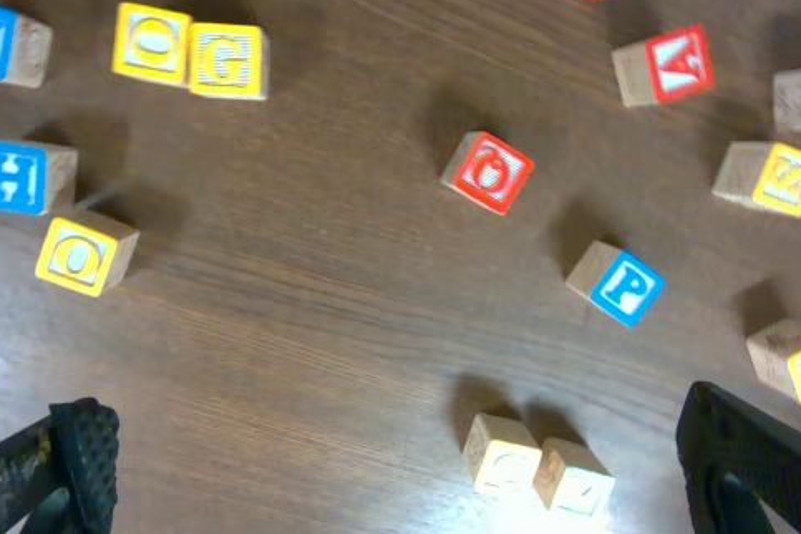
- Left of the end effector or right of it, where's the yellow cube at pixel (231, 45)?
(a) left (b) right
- (a) left
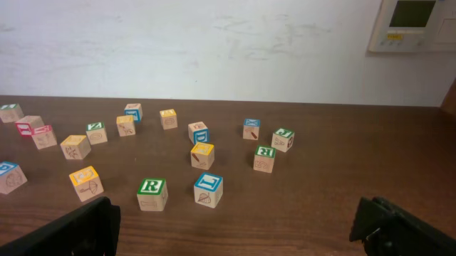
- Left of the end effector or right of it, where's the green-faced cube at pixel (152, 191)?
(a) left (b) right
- (a) left
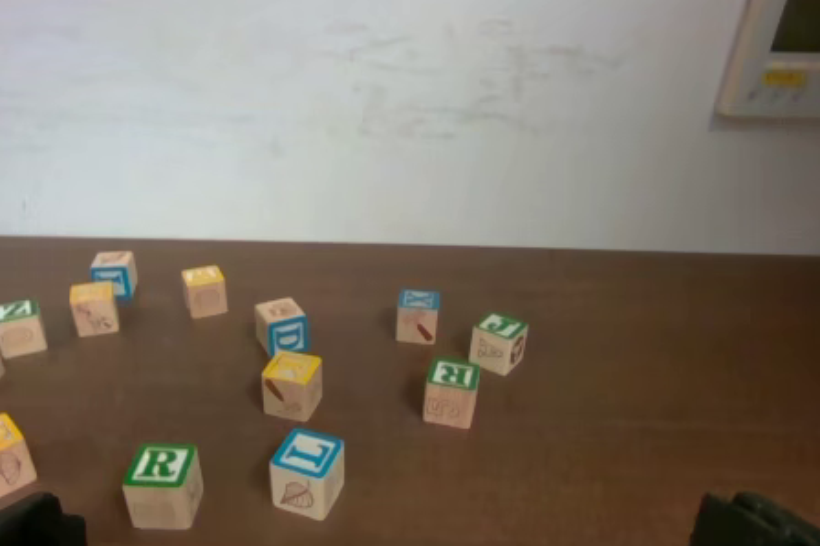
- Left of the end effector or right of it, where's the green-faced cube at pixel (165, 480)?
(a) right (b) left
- (b) left
